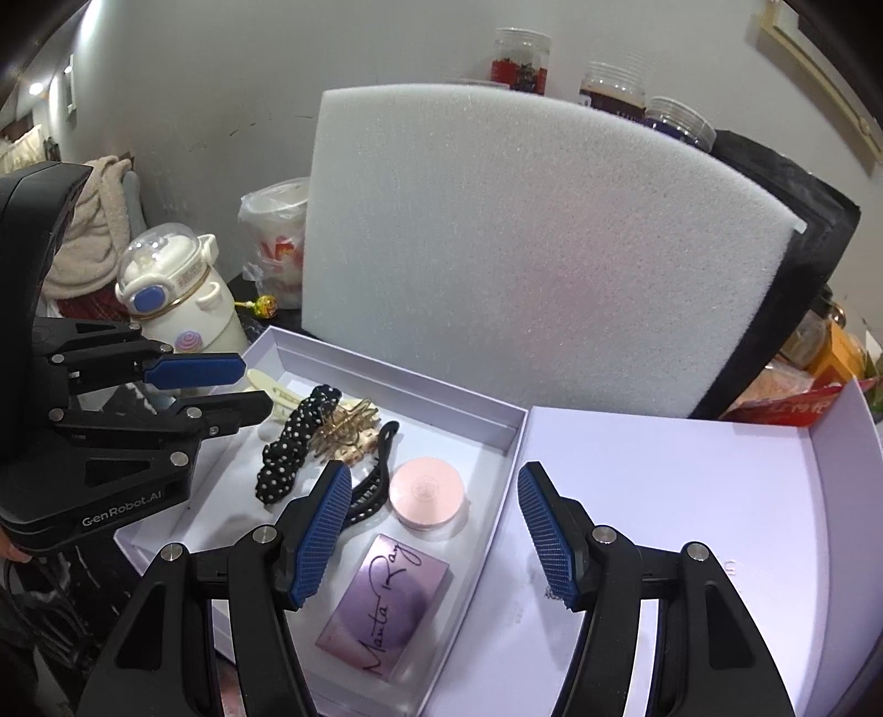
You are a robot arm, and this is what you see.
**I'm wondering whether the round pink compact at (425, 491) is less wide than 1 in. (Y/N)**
N.

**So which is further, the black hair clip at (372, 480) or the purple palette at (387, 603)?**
The black hair clip.

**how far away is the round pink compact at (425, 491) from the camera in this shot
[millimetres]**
216 mm.

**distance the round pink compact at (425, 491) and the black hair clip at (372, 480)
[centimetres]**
3.8 cm.

